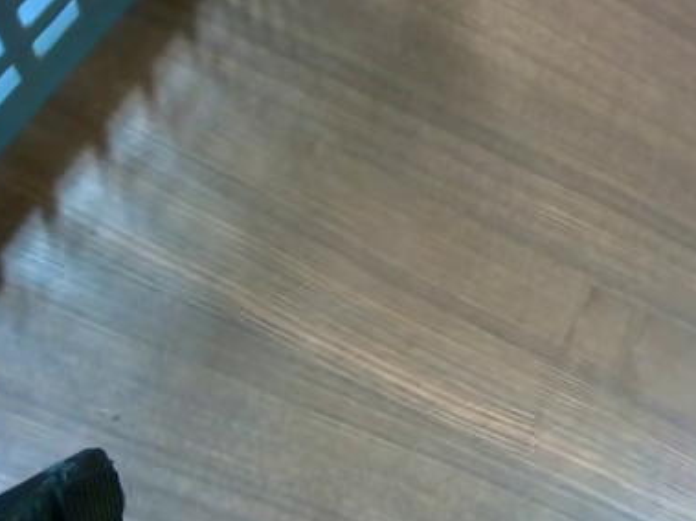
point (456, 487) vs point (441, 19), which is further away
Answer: Point (441, 19).
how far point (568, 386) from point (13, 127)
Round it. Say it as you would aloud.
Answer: Twenty-nine centimetres.
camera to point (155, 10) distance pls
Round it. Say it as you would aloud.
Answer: Thirty-one centimetres.
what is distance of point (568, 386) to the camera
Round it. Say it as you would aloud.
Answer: Thirty centimetres.
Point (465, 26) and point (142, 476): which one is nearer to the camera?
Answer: Point (142, 476).
